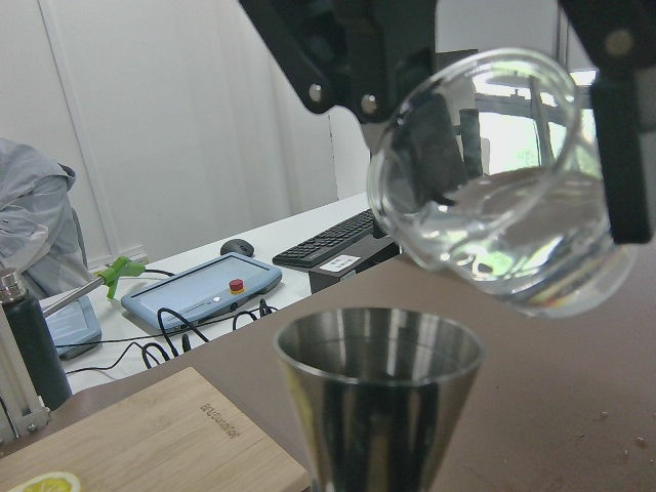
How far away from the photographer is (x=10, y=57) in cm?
201.9

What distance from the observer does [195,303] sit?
977mm

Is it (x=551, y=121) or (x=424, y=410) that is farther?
(x=551, y=121)

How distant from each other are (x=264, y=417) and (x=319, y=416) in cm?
44.2

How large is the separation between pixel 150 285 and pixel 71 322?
0.18 meters

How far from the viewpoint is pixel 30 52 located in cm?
206.0

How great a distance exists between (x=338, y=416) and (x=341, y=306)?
63.6cm

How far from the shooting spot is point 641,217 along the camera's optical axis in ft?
0.36

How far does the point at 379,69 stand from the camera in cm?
12.8

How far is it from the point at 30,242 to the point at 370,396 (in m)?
1.25

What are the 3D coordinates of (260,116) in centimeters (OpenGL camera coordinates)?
(-35.9, 70.2, -252.8)

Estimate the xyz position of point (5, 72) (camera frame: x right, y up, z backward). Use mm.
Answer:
(-1376, 752, -2018)

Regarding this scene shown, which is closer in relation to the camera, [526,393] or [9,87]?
[526,393]

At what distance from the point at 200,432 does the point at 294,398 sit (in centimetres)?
41.8

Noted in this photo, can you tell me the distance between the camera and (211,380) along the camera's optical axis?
583 millimetres

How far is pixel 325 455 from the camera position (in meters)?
0.10

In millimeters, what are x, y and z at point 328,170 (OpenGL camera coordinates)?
(0, 398, -2429)

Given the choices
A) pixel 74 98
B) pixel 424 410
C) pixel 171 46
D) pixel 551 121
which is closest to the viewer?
pixel 424 410

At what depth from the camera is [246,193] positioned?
2896 millimetres

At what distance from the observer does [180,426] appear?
48.7 centimetres

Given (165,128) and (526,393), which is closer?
(526,393)

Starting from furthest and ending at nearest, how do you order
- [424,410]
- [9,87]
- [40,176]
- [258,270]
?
[9,87] → [40,176] → [258,270] → [424,410]

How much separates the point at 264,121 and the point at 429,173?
8.280 ft
